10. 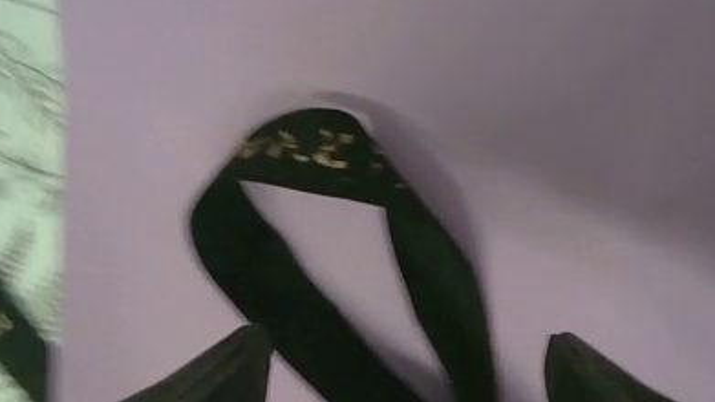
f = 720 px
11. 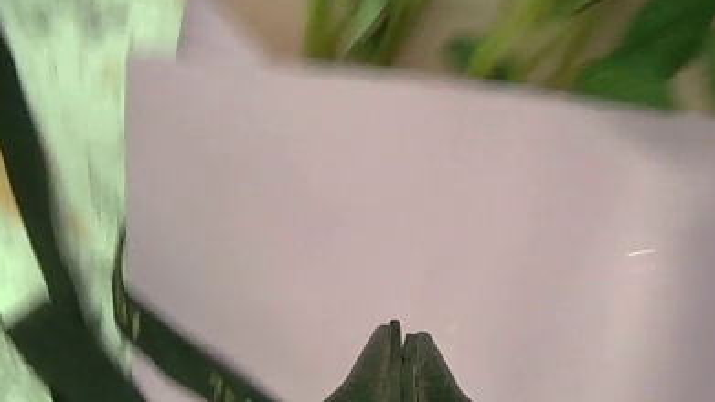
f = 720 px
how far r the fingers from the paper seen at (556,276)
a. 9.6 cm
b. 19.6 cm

a

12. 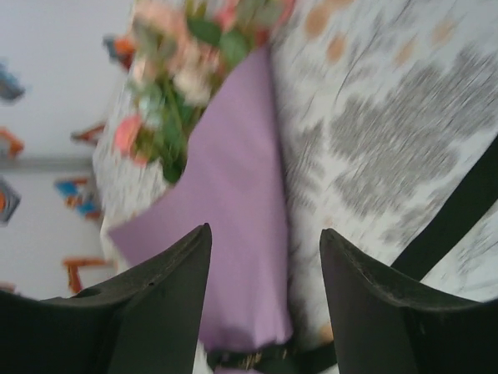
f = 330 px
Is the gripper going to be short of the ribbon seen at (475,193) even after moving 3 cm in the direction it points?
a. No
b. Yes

b

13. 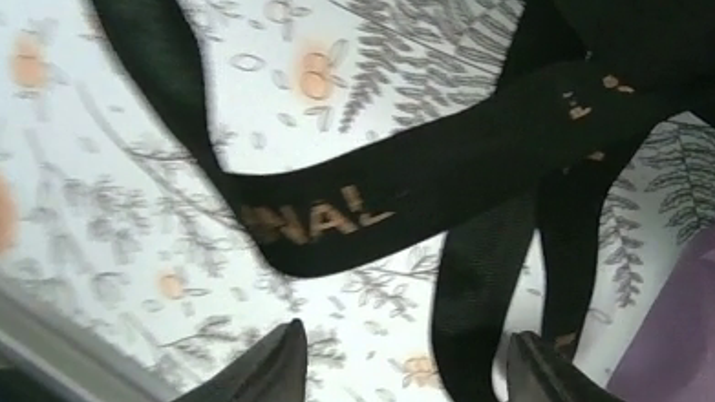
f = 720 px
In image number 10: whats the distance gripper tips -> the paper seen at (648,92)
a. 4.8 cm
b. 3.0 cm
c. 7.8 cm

c

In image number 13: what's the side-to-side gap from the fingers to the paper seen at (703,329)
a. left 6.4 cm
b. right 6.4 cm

b

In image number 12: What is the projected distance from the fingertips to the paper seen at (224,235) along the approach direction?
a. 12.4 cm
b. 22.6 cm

a

